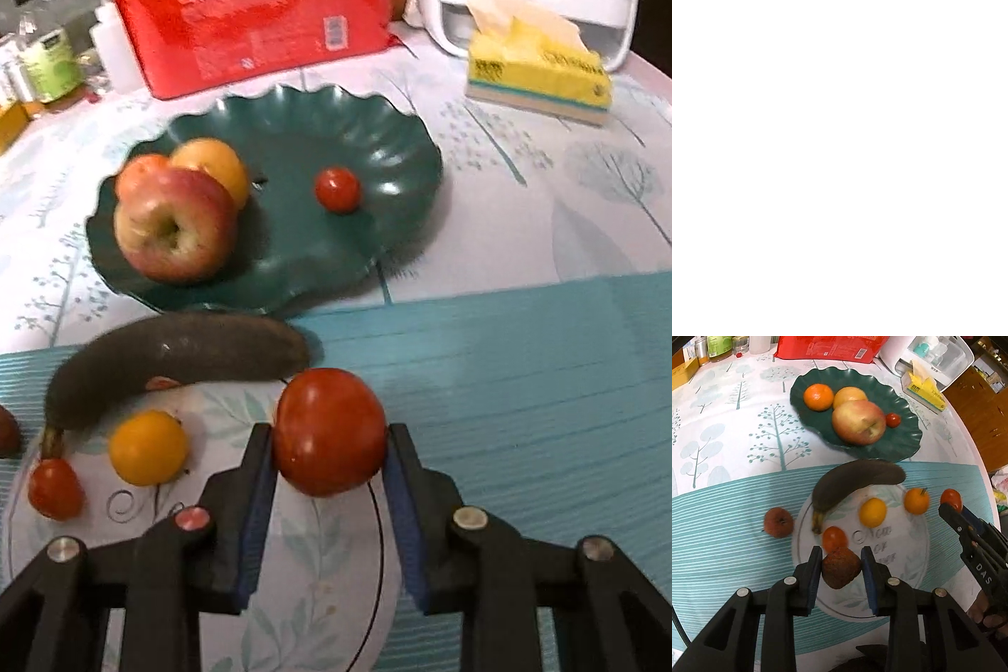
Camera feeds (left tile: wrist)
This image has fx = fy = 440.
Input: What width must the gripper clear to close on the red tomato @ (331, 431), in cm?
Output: 3.1 centimetres
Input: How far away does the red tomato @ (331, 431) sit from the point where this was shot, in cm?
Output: 10.8 centimetres
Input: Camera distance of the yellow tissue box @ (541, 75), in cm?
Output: 29.9 centimetres
